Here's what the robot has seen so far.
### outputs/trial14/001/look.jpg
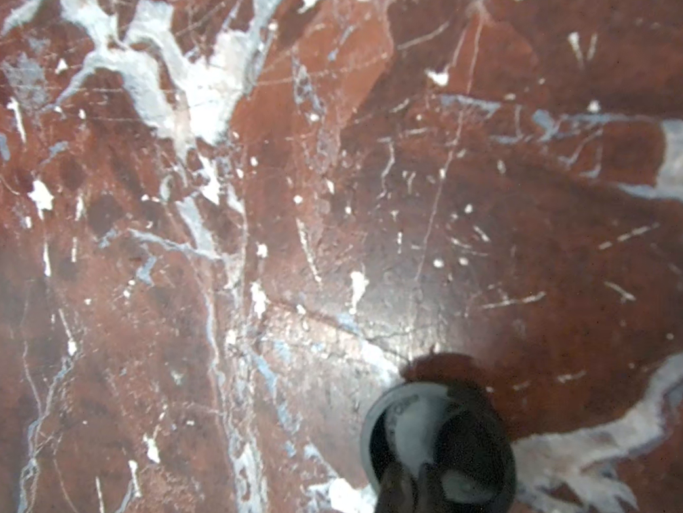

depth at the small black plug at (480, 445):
101 mm
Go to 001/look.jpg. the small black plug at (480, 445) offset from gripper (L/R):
right: 16 mm
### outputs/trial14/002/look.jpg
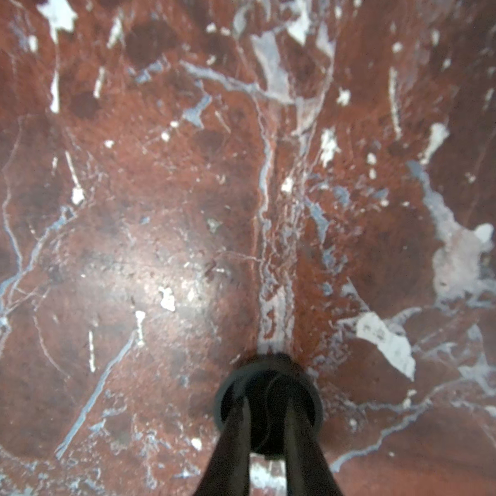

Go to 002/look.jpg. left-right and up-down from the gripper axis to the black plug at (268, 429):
right: 1 mm and down: 5 mm
